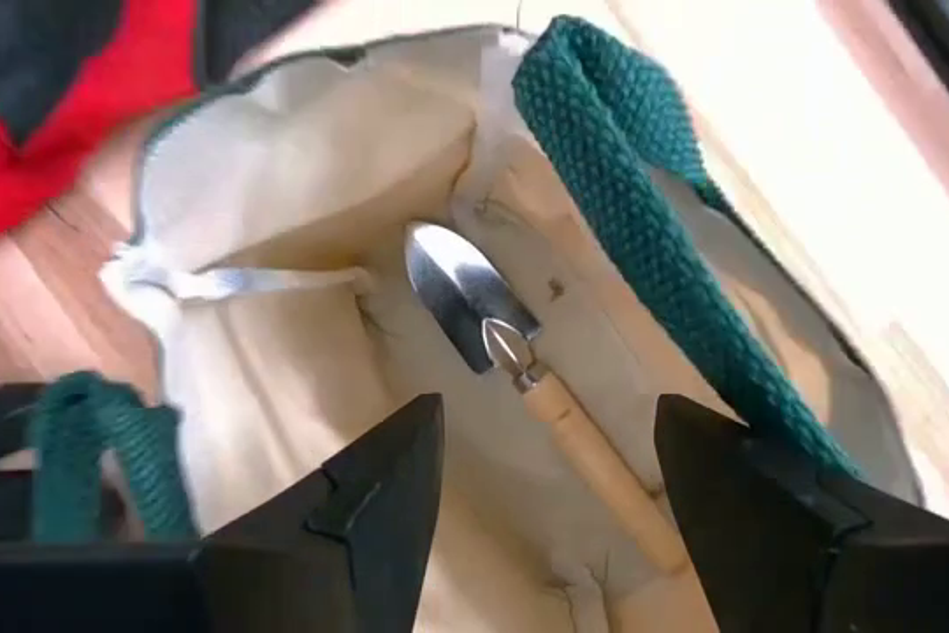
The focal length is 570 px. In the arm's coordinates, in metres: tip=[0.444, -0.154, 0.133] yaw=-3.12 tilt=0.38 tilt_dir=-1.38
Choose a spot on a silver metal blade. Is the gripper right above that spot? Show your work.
Silver metal blade: at (457, 283)
Going straight down, the gripper lands at: (552, 367)
Error right in the picture: about -0.037 m
Error up in the picture: about 0.034 m
Picture right, in the arm's axes = (cos(yaw), sin(yaw)) = (cos(-3.12), sin(-3.12)) = (-1.000, -0.022)
Picture up, in the arm's axes = (-sin(yaw), cos(yaw)) = (0.022, -1.000)
Move = error right * picture right + error up * picture up = -0.037 * (-1.000, -0.022) + 0.034 * (0.022, -1.000) = (0.038, -0.033) m
Target = tip + move = (0.444, -0.154) + (0.038, -0.033) = (0.482, -0.187) m
Length of the move = sqrt(0.038^2 + (-0.033)^2) = 0.050 m
Lined up (within 0.02 m)? 0.050 >= 0.02, so no
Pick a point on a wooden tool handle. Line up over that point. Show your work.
Wooden tool handle: at (552, 405)
Going straight down, the gripper lands at: (552, 367)
Error right in the picture: about 0.001 m
Error up in the picture: about -0.015 m
Picture right, in the arm's axes = (cos(yaw), sin(yaw)) = (cos(-3.12), sin(-3.12)) = (-1.000, -0.022)
Picture up, in the arm's axes = (-sin(yaw), cos(yaw)) = (0.022, -1.000)
Move = error right * picture right + error up * picture up = 0.001 * (-1.000, -0.022) + (-0.015) * (0.022, -1.000) = (-0.001, 0.015) m
Target = tip + move = (0.444, -0.154) + (-0.001, 0.015) = (0.443, -0.139) m
Length of the move = sqrt((-0.001)^2 + 0.015^2) = 0.015 m
Lined up to begin with (within 0.02 m)? 0.015 < 0.02, so yes
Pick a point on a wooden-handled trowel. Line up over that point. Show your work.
Wooden-handled trowel: at (489, 324)
Going straight down, the gripper lands at: (552, 367)
Error right in the picture: about -0.025 m
Error up in the picture: about 0.018 m
Picture right, in the arm's axes = (cos(yaw), sin(yaw)) = (cos(-3.12), sin(-3.12)) = (-1.000, -0.022)
Picture up, in the arm's axes = (-sin(yaw), cos(yaw)) = (0.022, -1.000)
Move = error right * picture right + error up * picture up = -0.025 * (-1.000, -0.022) + 0.018 * (0.022, -1.000) = (0.025, -0.017) m
Target = tip + move = (0.444, -0.154) + (0.025, -0.017) = (0.469, -0.171) m
Length of the move = sqrt(0.025^2 + (-0.017)^2) = 0.030 m
Lined up to begin with (within 0.02 m)? 0.030 >= 0.02, so no
